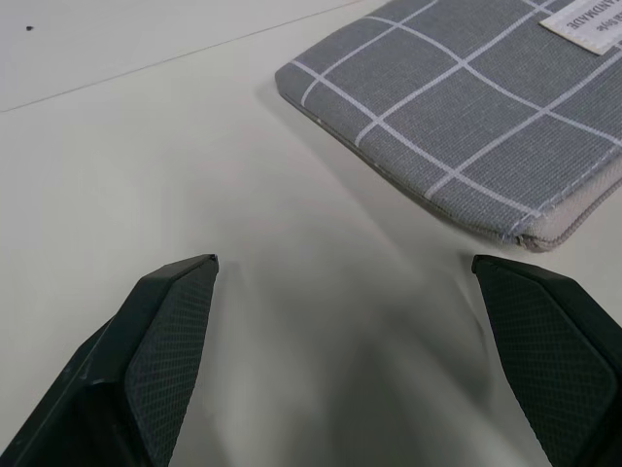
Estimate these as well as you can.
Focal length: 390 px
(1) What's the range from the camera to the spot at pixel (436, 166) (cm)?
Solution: 11.7 cm
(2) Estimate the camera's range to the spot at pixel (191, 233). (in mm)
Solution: 122 mm
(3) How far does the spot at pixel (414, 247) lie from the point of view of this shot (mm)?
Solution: 110 mm
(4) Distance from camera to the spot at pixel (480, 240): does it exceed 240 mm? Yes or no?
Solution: No
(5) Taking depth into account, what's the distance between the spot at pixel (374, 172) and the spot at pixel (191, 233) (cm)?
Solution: 6.2 cm
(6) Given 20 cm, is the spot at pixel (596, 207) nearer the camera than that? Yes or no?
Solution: Yes
